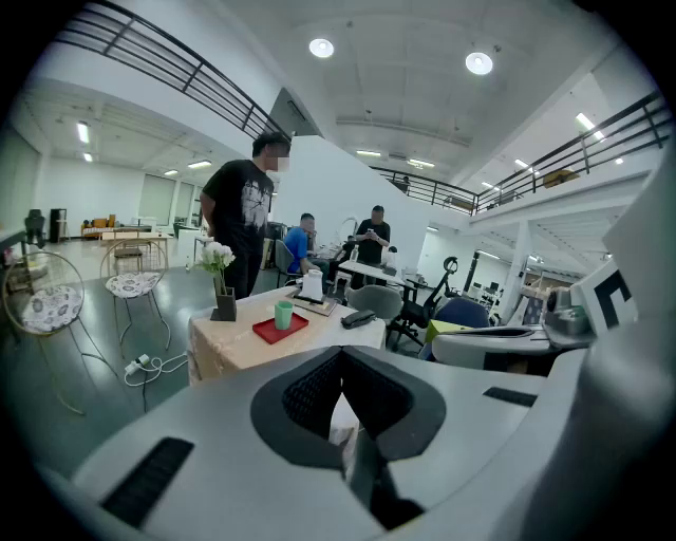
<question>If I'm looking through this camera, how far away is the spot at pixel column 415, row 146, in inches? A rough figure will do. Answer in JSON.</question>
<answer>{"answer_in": 155}</answer>
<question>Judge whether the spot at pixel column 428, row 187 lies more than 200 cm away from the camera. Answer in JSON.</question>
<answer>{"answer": true}</answer>
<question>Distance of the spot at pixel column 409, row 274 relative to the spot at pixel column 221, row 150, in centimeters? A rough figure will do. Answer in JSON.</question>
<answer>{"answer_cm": 407}</answer>
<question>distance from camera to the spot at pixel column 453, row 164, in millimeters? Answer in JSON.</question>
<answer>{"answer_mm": 3745}</answer>
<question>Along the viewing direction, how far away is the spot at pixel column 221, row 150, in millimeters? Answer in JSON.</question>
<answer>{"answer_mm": 2159}</answer>
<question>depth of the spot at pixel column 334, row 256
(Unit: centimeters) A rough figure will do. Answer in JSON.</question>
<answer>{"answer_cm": 322}</answer>
